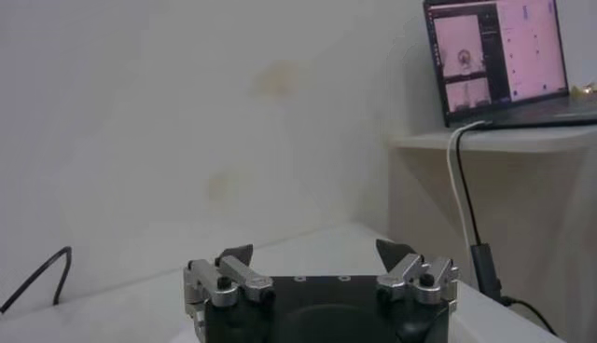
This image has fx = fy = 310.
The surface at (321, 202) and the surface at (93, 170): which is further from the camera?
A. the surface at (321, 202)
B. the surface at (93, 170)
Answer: A
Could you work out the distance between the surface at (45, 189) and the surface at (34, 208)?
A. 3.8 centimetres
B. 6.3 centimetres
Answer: A
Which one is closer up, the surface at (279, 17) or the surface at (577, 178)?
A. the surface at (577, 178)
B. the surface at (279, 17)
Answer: B
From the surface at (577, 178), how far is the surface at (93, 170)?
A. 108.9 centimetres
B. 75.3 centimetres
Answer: A
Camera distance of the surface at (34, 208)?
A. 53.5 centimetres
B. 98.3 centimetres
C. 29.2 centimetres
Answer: A
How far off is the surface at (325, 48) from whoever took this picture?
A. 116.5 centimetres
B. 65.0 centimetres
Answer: B
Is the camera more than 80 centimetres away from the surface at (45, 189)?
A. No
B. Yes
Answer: A
